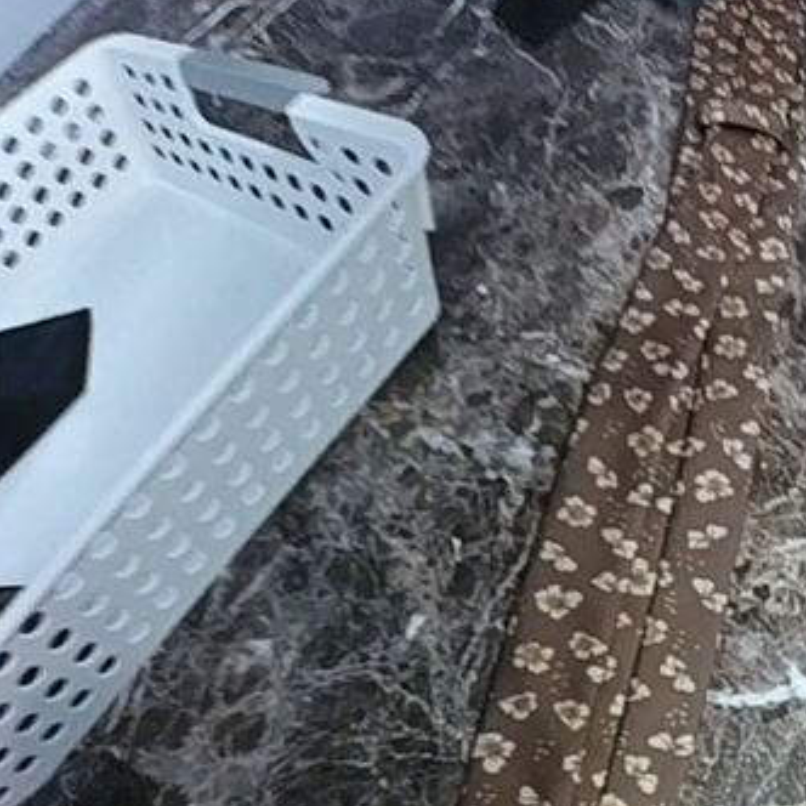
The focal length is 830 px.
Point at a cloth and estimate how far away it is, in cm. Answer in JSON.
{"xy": [583, 746], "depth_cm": 22.3}
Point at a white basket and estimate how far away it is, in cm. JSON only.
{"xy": [253, 277], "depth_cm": 35.0}
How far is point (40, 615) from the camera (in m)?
0.20
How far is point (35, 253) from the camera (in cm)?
36.4
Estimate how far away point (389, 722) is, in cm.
23.7
